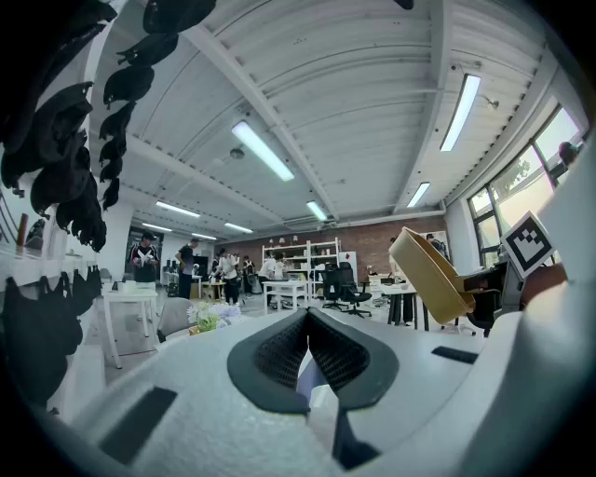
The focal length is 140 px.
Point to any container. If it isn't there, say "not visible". 430,276
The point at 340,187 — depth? 3.13m
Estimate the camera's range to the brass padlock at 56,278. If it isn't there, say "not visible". not visible
